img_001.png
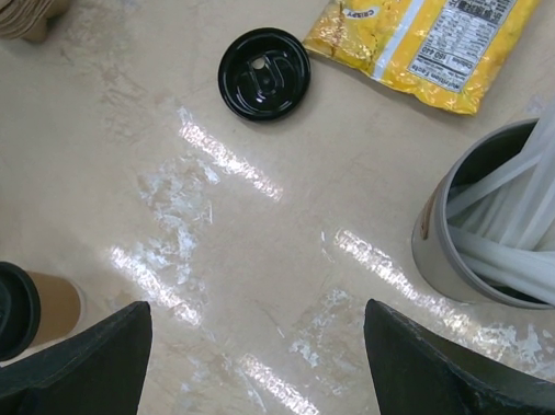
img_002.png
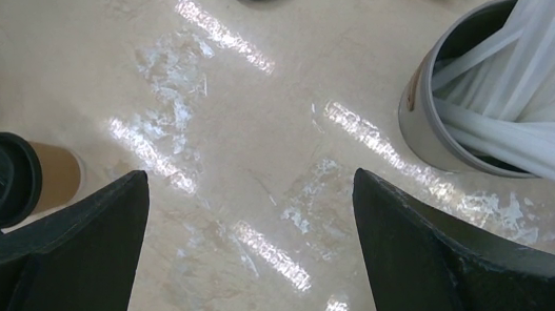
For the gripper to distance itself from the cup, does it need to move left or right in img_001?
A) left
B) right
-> B
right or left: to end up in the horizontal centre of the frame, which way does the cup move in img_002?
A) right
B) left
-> A
